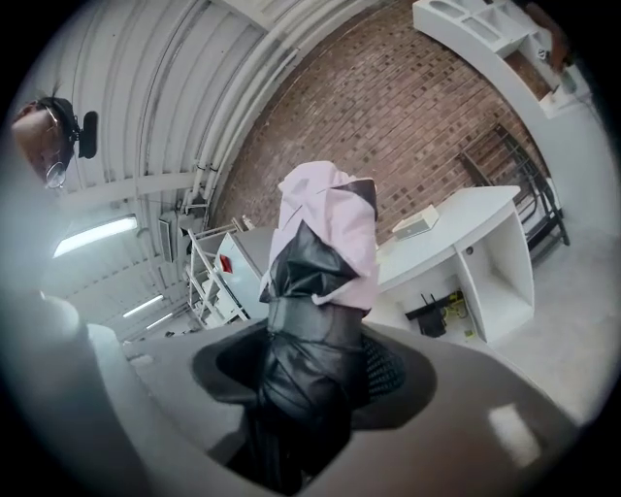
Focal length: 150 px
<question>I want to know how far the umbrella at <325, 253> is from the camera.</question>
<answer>The depth is 78 millimetres.</answer>
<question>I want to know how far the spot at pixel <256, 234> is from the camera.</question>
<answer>The depth is 1208 millimetres.</answer>
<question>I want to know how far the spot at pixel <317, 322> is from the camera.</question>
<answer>The depth is 70 millimetres.</answer>
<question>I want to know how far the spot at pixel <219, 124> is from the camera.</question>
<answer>The depth is 1015 millimetres.</answer>
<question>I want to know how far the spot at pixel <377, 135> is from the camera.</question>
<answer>The depth is 854 millimetres.</answer>
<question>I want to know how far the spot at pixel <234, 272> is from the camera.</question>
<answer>The depth is 1116 millimetres.</answer>
